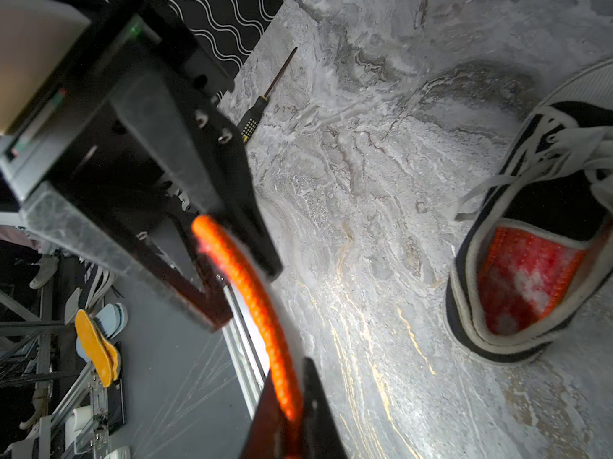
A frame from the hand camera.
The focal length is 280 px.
Query: The spot at (247, 84) or the spot at (473, 143), farther from camera?
Result: The spot at (247, 84).
Query: The spot at (88, 35) from the spot at (473, 143), distance? Measure in cm.
Result: Around 31.6 centimeters.
Query: Calculate the distance from the spot at (165, 133) to the spot at (247, 84). Measure in cm.
Result: Around 50.1 centimeters.
Query: How far is it from the spot at (428, 396) over to the spot at (529, 319)? Measure in cm.
Result: Around 11.5 centimeters.
Query: How much extra depth does the spot at (428, 396) have over the spot at (165, 133)? Measure in cm.
Result: Around 18.4 centimeters.
Query: Of the spot at (529, 319) and the spot at (88, 35), which is a longer way from the camera?
Result: The spot at (529, 319).
